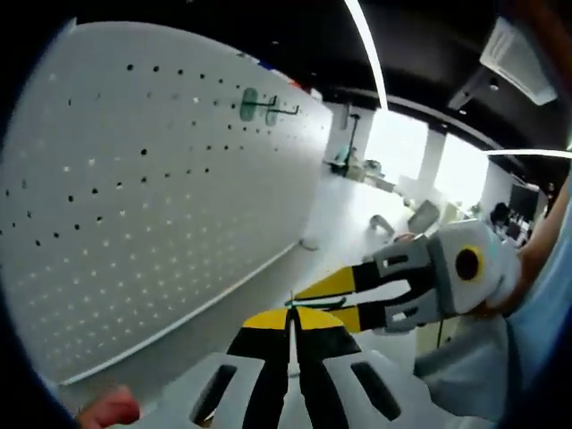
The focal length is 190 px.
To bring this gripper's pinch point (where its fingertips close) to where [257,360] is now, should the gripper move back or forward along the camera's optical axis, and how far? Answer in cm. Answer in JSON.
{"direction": "back", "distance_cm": 7.1}

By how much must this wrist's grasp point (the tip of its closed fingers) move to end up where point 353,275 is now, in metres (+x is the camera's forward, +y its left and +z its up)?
(0.010, -0.051, 0.007)

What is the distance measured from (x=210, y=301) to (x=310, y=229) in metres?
0.428

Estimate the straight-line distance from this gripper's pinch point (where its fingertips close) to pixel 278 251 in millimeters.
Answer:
336

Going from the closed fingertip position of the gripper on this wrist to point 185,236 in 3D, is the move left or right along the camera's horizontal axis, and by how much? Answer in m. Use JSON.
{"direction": "left", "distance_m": 0.122}

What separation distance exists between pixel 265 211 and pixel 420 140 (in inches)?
214.02

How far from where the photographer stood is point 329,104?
171.57 inches

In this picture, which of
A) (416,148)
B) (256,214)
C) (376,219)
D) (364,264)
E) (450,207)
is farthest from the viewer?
(416,148)

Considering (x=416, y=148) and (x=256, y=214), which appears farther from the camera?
(x=416, y=148)

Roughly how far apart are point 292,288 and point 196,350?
230mm

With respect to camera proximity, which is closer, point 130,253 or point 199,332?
point 130,253

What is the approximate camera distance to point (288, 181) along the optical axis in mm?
368

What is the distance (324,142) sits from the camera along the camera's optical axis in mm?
444

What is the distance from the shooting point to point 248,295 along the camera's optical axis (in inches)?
13.16

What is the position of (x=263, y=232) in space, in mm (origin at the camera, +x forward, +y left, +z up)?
(361, 50, -26)

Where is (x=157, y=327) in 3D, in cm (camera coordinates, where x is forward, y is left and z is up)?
(19.3, 19.1, -15.8)

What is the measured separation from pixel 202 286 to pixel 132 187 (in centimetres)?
18.9

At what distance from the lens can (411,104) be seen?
327.2cm

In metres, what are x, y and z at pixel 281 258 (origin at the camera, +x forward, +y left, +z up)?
(0.464, 0.019, -0.098)

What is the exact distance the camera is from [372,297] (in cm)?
38.4

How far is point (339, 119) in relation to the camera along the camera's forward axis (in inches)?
170.83

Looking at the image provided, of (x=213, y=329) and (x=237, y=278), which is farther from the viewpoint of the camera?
(x=237, y=278)

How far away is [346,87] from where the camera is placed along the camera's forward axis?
3685 millimetres

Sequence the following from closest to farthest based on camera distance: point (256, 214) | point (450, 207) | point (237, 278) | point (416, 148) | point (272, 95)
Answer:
point (272, 95) < point (256, 214) < point (237, 278) < point (450, 207) < point (416, 148)

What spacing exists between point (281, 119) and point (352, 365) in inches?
11.97

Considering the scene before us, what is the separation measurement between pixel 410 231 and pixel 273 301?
85.7 cm

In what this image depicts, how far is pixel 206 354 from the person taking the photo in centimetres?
20.3
